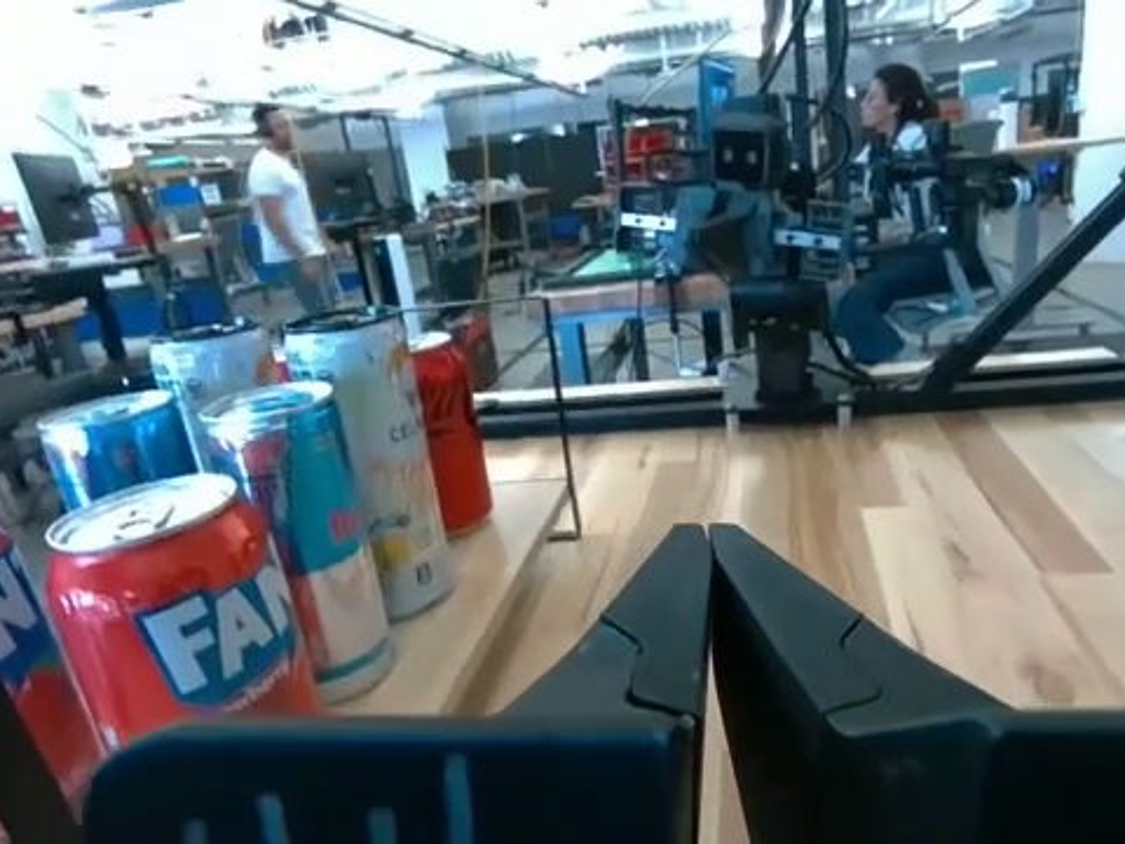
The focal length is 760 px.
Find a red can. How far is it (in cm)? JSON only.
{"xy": [444, 388], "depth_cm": 45.4}
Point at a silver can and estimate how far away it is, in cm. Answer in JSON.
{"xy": [345, 343], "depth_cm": 34.9}
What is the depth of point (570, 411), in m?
0.825
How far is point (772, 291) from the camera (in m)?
0.709
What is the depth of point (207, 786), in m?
0.035
